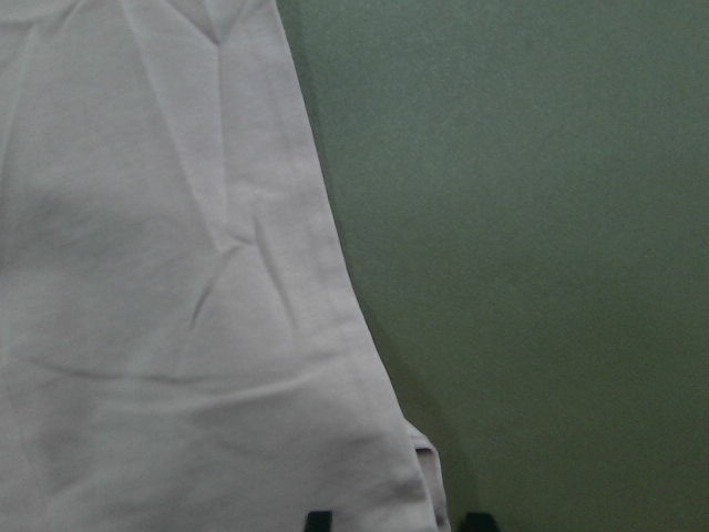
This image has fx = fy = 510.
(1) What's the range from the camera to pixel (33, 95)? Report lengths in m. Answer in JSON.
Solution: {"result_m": 0.164}
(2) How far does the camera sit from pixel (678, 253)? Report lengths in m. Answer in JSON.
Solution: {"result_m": 0.155}
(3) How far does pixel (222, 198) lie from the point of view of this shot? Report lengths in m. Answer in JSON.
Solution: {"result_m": 0.161}
